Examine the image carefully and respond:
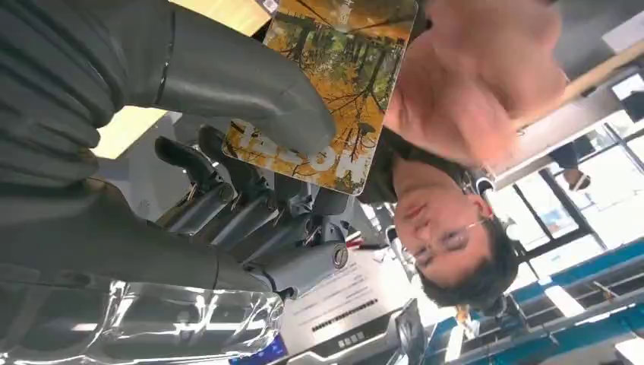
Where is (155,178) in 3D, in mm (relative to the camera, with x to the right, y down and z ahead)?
(-760, -33, 1485)

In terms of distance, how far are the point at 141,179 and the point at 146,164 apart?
0.071 metres

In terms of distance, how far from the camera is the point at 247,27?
55.6 centimetres

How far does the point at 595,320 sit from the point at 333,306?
5.069 metres

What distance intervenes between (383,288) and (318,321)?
5.604 ft

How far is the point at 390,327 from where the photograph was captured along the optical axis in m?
6.772

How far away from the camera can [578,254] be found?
508.6cm

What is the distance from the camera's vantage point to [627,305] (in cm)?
290.9

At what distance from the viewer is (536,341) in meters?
3.246

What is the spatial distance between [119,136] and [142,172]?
37.32 inches

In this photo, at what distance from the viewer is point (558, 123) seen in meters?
2.275

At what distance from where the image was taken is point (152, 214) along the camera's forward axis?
1434 millimetres

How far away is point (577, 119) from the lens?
2243 mm

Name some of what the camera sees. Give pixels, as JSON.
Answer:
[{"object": "card", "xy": [335, 84]}]

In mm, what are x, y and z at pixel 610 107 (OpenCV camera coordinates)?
(1948, -527, 2193)
